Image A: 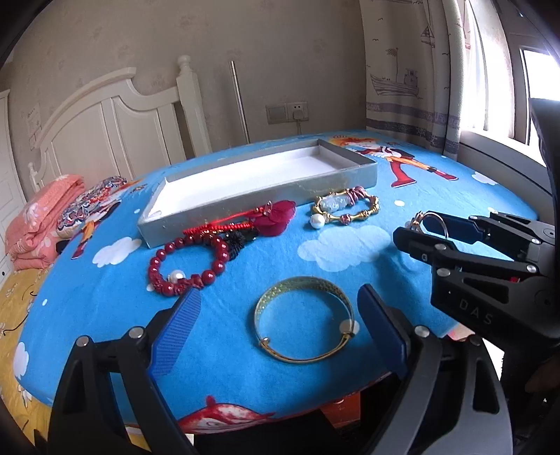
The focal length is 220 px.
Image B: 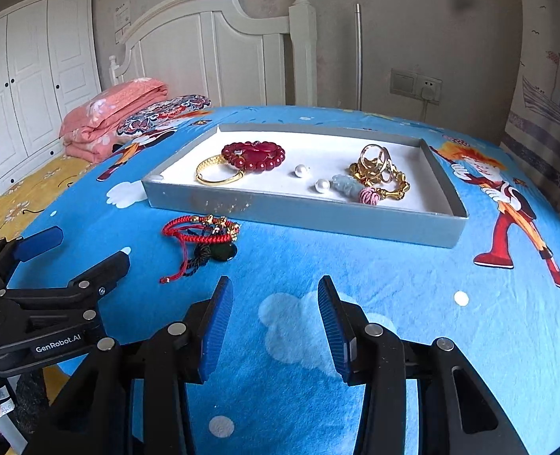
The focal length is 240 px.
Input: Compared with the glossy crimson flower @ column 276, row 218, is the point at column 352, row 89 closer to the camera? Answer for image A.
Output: no
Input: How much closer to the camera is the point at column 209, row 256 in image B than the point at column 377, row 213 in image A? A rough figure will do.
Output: 4 cm
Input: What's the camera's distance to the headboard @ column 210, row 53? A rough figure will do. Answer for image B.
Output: 85 cm
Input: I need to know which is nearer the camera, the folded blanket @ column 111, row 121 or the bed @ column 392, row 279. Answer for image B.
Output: the bed
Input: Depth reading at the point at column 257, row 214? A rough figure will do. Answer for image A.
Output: 20 cm
